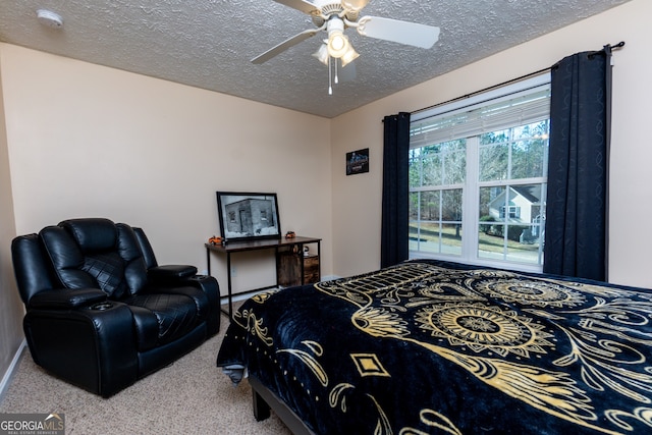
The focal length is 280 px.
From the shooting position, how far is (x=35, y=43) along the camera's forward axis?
229 centimetres

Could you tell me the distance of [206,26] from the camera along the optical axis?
2100 mm

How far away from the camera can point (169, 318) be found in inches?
77.0

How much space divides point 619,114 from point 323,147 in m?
3.14

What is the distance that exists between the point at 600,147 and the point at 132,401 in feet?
11.3

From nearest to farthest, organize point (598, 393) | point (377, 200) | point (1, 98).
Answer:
point (598, 393), point (1, 98), point (377, 200)

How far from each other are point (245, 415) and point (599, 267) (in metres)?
2.52

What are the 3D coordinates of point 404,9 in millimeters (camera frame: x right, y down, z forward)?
(546, -1438, 1967)

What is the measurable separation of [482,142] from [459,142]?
0.73ft

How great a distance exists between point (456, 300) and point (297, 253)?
97.0 inches

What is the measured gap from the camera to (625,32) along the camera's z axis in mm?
1944

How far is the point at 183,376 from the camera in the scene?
76.8 inches

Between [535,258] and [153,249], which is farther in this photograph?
[153,249]

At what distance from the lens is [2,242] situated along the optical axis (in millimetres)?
2018

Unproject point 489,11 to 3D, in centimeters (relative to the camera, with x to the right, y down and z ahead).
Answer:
(114, -144, 199)

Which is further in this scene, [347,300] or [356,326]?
[347,300]

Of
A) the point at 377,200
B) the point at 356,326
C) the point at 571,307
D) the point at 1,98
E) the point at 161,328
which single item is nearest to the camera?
the point at 356,326

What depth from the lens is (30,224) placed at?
2.42 m

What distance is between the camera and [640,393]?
67 centimetres

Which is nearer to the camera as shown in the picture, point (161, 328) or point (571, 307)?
point (571, 307)

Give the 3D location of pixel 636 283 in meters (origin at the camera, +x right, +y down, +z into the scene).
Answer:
(2.12, 0.45, 1.95)

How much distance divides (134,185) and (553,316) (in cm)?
340

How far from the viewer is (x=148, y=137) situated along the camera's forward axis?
115 inches
